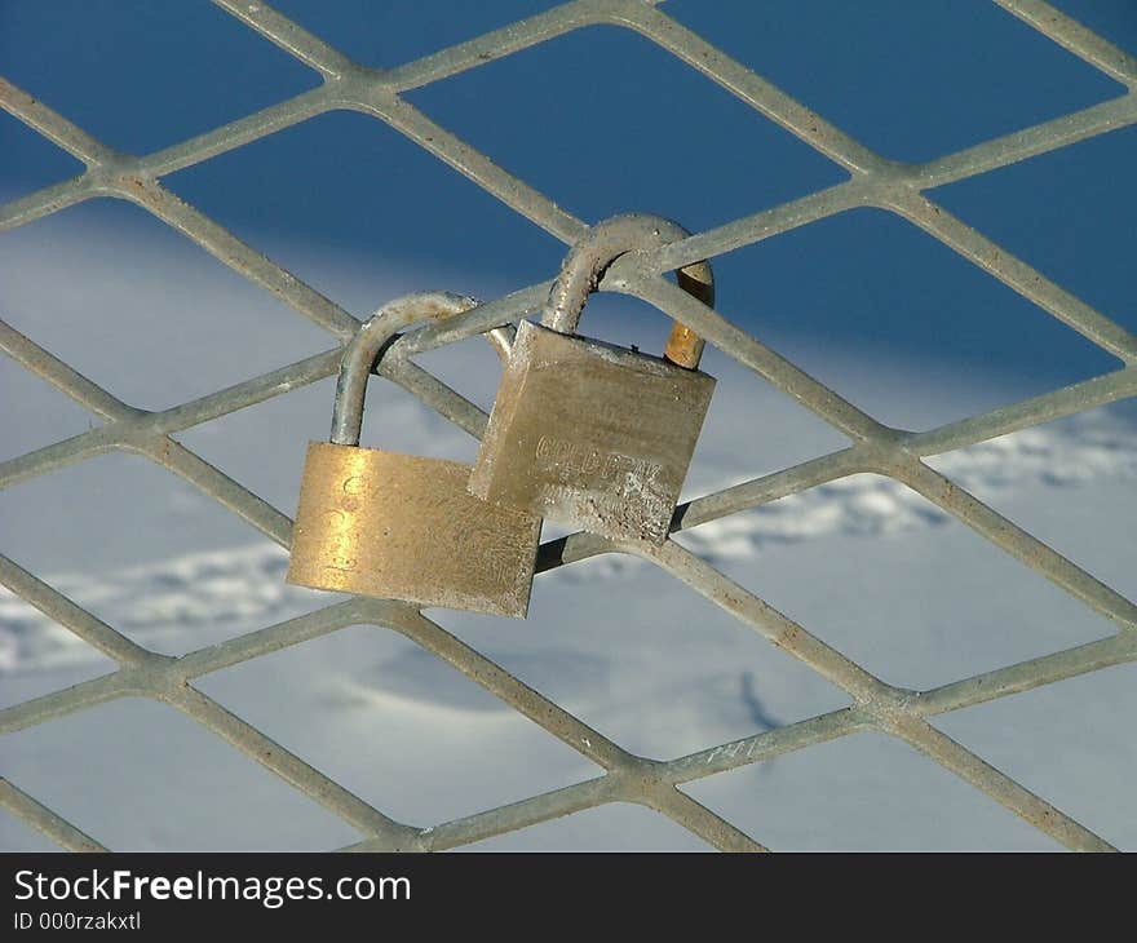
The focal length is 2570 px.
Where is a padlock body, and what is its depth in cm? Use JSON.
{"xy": [410, 532], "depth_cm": 42.5}
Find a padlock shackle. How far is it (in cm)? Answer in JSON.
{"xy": [380, 339], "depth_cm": 43.7}
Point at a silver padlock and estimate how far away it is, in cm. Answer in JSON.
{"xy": [597, 406], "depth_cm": 40.9}
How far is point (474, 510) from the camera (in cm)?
42.5
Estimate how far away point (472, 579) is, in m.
0.425
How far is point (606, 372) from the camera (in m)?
0.409
